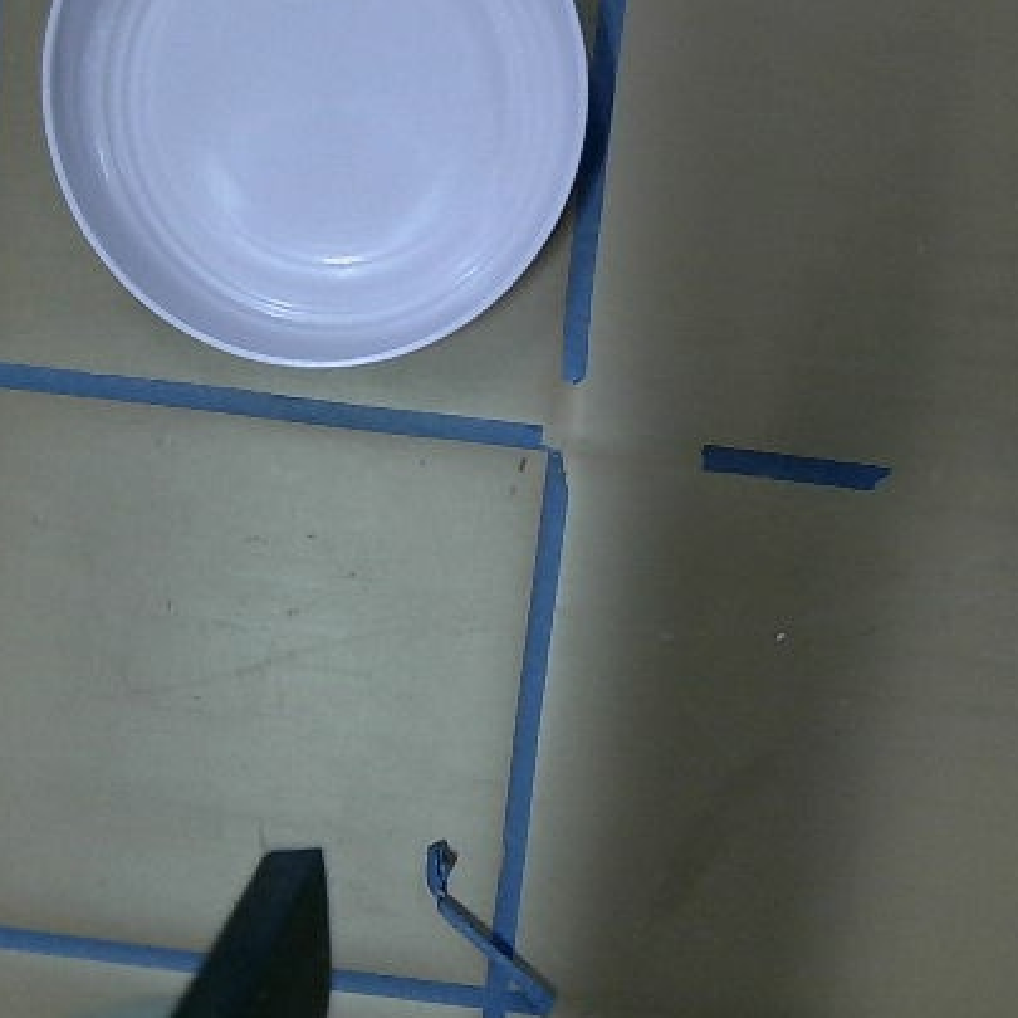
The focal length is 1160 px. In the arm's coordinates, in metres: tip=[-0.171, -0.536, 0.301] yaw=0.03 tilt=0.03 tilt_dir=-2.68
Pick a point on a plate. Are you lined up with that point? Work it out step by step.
Plate: at (317, 59)
Spot straight below the gripper: (650, 493)
Error right in the picture: about -0.126 m
Error up in the picture: about 0.170 m
Picture right, in the arm's axes = (cos(yaw), sin(yaw)) = (cos(0.03), sin(0.03)) = (1.000, 0.030)
Picture up, in the arm's axes = (-sin(yaw), cos(yaw)) = (-0.030, 1.000)
Move = error right * picture right + error up * picture up = -0.126 * (1.000, 0.030) + 0.170 * (-0.030, 1.000) = (-0.131, 0.166) m
Target = tip + move = (-0.171, -0.536) + (-0.131, 0.166) = (-0.302, -0.370) m
Length of the move = sqrt((-0.131)^2 + 0.166^2) = 0.211 m
Lined up (within 0.02 m)? 0.211 >= 0.02, so no
